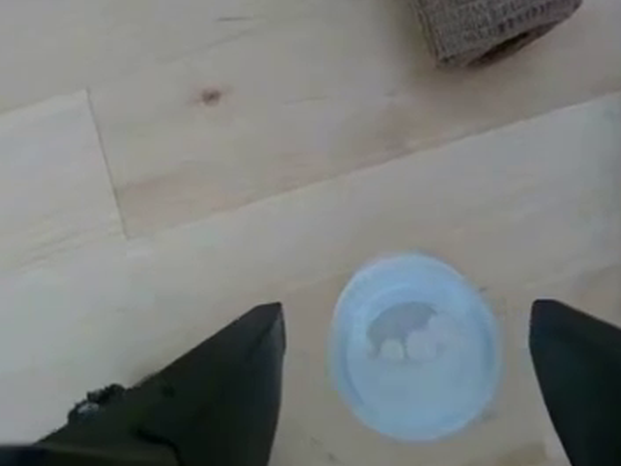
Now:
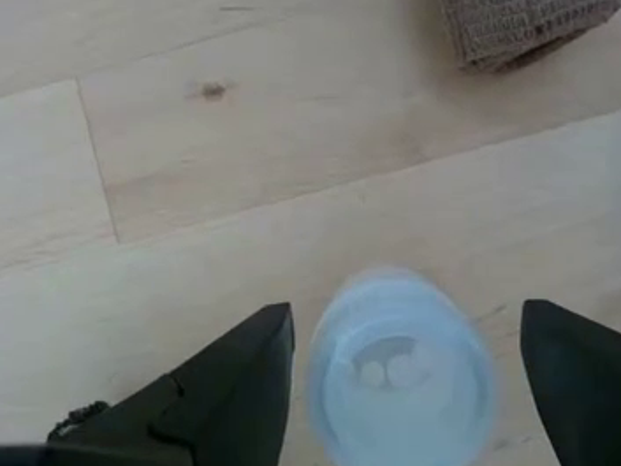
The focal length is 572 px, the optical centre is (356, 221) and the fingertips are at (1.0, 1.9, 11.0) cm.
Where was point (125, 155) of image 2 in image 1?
[132, 159]
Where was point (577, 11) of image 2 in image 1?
[536, 9]
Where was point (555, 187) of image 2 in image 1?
[533, 173]
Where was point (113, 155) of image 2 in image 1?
[121, 159]
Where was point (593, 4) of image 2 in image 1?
[551, 2]
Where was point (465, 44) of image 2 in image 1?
[436, 44]
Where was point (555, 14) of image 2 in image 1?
[515, 13]
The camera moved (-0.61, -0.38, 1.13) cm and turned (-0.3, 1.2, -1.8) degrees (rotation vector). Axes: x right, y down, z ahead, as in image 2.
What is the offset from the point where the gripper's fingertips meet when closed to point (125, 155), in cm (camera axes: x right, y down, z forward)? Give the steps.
Same point in image 1: (132, 159)
Lens distortion: small
With the camera's turn undone = (132, 159) rotated by (0.3, -1.2, 1.8) degrees = (120, 148)
Disparity in y = 148 - 155 = -7 px, too small to triangulate
Depth by eye ≈ 15.2 cm
Right of the camera = (x - centre x) * depth / focal length = (125 - 356) * 15.2 / 572 = -6.1 cm
Down from the camera = (y - centre y) * depth / focal length = (155 - 221) * 15.2 / 572 = -1.8 cm
From the fingertips = (right, down, depth) - fingertips = (-6.1, -1.8, 15.2) - (1.0, 1.9, 11.0) = (-7.1, -3.7, 4.2) cm
Would the fingertips close on that exact spot? no
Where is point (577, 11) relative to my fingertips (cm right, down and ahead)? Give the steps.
Same point in image 1: (536, 9)
Lens distortion: small
With the camera's turn undone = (536, 9) rotated by (0.3, -1.2, 1.8) degrees = (530, 13)
Disparity in x = 530 - 577 = -47 px
Pixels from centre = 530 - 356 = 174 px
Depth = (focal length * move right - pixels from centre * move ahead) / disparity = (572 * (-0.61) - 174 * 1.13) / (-47) = (-348.92 - 196.62) / (-47) = -545.54 / (-47) = 11.6 cm
Right of the camera = (x - centre x) * depth / focal length = (577 - 356) * 11.6 / 572 = 4.5 cm
Down from the camera = (y - centre y) * depth / focal length = (11 - 221) * 11.6 / 572 = -4.3 cm
From the fingertips = (right, down, depth) - fingertips = (4.5, -4.3, 11.6) - (1.0, 1.9, 11.0) = (3.5, -6.2, 0.6) cm
Would the fingertips close on that exact spot? no
